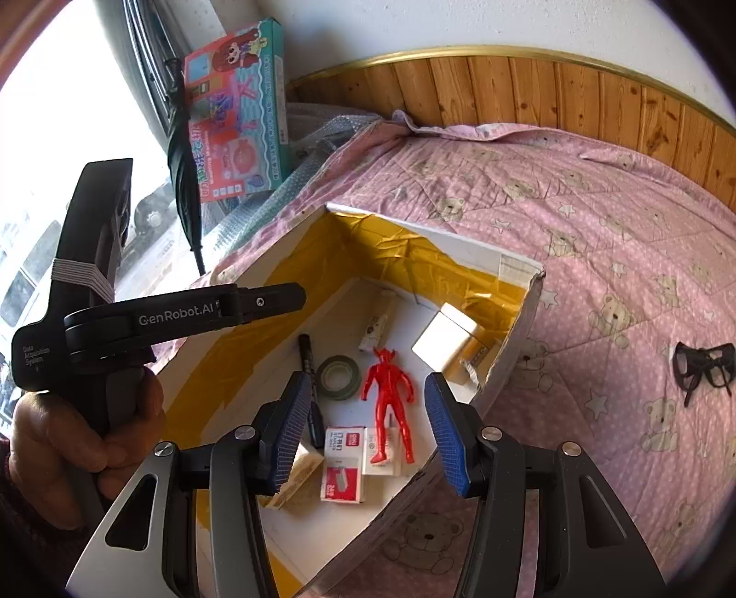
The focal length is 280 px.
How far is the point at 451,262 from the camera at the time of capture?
0.223 m

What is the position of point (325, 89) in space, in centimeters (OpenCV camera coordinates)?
(-11.4, -61.7, 64.0)

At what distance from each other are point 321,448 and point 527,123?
66.4cm

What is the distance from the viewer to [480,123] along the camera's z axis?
0.500 m

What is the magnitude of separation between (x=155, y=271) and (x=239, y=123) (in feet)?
10.331

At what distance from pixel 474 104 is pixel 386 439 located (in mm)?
641

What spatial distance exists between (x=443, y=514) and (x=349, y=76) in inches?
34.36

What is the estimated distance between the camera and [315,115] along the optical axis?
1.930 feet

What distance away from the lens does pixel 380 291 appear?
342mm

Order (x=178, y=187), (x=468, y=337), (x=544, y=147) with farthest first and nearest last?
(x=178, y=187), (x=544, y=147), (x=468, y=337)

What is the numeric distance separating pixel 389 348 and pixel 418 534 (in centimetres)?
18.8

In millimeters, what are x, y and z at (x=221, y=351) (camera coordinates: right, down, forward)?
(-146, 48, 261)

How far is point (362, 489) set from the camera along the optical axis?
20.4 centimetres

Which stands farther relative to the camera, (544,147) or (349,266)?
(544,147)

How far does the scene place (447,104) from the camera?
0.506 metres

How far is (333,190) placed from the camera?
0.544 meters

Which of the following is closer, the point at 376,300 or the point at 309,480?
the point at 309,480

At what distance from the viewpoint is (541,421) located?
0.200 m

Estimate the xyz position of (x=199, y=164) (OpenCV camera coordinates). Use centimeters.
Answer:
(-44.6, -37.6, 60.3)

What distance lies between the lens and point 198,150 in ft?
1.906

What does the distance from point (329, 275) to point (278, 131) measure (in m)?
0.461

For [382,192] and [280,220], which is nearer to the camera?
[382,192]

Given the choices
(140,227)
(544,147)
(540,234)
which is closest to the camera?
(540,234)
